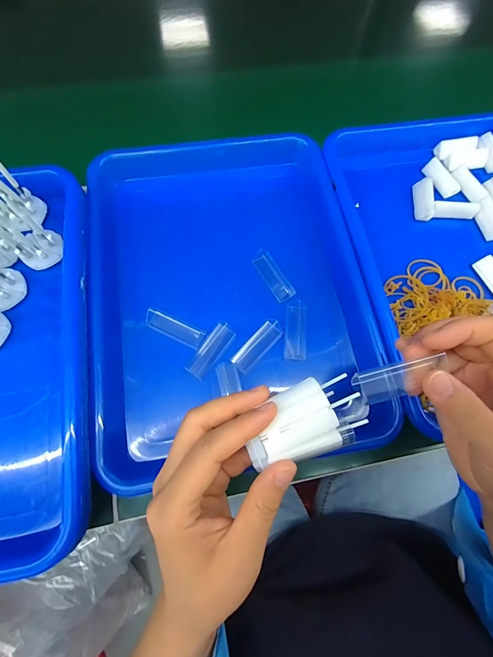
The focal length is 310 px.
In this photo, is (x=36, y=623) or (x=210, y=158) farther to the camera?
(x=36, y=623)

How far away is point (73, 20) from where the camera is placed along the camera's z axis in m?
1.224

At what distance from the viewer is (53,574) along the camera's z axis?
0.578 m

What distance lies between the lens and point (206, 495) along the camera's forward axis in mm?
204

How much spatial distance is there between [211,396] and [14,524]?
164 mm

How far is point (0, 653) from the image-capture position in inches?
20.05

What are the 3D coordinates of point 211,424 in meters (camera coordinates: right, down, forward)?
(-0.021, 0.058, 0.191)

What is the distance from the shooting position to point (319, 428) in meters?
0.185

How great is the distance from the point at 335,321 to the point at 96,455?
0.234m

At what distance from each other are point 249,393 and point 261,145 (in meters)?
0.278

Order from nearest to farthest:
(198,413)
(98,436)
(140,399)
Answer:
(198,413) → (98,436) → (140,399)

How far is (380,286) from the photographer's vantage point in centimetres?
28.2

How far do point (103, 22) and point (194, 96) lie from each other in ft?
1.405

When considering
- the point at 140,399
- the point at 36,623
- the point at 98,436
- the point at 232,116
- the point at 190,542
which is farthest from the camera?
the point at 232,116

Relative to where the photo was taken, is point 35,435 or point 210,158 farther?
point 210,158

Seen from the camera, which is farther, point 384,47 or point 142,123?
point 142,123

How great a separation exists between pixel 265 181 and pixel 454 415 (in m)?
0.288

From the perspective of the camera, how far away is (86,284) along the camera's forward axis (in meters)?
0.280

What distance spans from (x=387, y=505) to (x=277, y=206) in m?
0.388

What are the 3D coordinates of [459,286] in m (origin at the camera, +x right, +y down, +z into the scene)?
(0.214, -0.042, 0.310)

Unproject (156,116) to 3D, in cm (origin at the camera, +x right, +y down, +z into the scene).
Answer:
(-44.6, -105.9, 157.3)

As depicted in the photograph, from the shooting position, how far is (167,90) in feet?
4.999

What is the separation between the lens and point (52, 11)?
1151 millimetres
